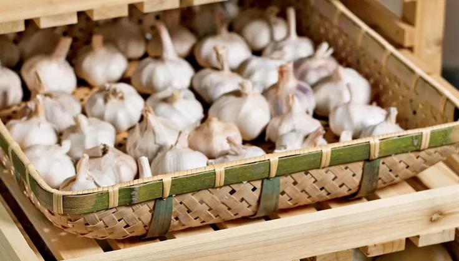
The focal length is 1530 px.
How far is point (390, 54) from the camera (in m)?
1.618
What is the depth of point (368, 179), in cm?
146.8
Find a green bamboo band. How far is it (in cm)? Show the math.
Pixel: (160, 218)
Edge pixels: (154, 236), (169, 196)
Size in the image = √((169 − 154)² + (236 − 196)²) = 43 px
True size ≈ 3.9 cm
Distance = focal length × true size ÷ size in the image = 1530 × 3.9 ÷ 43 = 138.8 cm
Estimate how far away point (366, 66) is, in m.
1.671
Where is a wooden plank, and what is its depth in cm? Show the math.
Pixel: (57, 20)
Edge pixels: (35, 22), (77, 17)
Size in the image = √((77 − 35)² + (22 − 17)²) = 42 px
True size ≈ 4.1 cm
Distance = focal length × true size ÷ size in the image = 1530 × 4.1 ÷ 42 = 149.4 cm
